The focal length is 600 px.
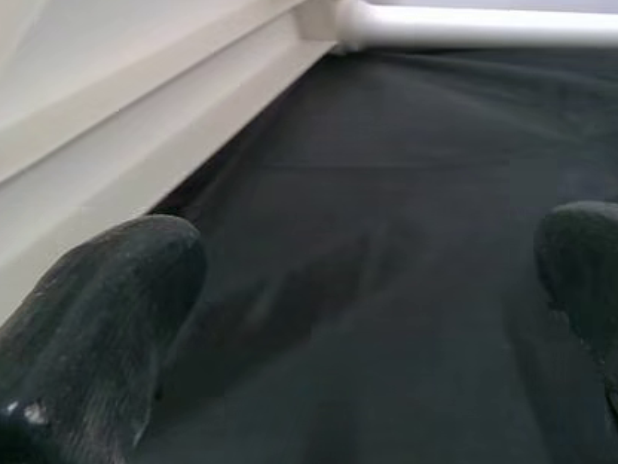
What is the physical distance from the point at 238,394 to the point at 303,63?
338 millimetres

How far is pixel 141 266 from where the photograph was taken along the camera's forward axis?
8.0 cm

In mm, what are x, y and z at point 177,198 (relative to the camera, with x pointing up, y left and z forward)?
(17, 65, 301)

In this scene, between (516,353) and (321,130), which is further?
(321,130)

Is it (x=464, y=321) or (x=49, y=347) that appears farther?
(x=464, y=321)

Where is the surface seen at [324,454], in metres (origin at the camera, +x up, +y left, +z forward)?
(-0.059, -0.004, 0.168)

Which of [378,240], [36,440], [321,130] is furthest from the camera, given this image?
[321,130]

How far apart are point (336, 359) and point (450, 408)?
39 millimetres

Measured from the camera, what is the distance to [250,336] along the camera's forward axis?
21.0cm

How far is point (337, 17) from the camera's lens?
488 millimetres

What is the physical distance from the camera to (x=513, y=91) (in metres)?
0.42

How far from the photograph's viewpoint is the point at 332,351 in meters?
0.20

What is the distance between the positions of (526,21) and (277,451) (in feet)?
1.36

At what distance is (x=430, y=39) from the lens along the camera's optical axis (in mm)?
493

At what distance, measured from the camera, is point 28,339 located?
65 mm

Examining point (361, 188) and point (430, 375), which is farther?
point (361, 188)

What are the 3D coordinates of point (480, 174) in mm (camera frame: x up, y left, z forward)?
(30, -88, 305)

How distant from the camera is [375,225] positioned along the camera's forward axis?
0.27 m

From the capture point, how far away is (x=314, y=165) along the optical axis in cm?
33.2

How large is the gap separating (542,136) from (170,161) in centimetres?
21.4

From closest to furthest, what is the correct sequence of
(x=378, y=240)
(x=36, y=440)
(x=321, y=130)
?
(x=36, y=440) → (x=378, y=240) → (x=321, y=130)

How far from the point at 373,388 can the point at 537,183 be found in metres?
0.16

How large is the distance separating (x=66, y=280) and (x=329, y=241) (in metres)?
0.19
